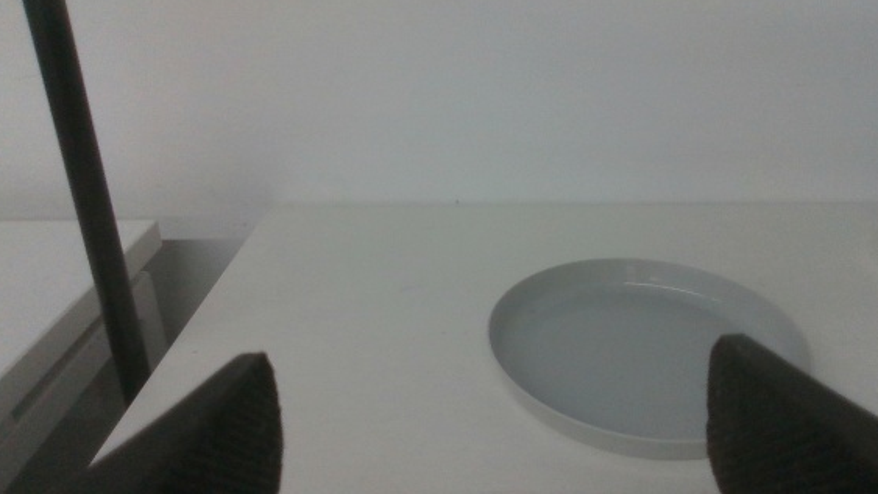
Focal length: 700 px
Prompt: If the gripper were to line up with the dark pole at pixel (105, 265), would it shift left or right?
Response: left

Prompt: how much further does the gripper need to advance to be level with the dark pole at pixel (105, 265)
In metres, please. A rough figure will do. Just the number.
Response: 0.28

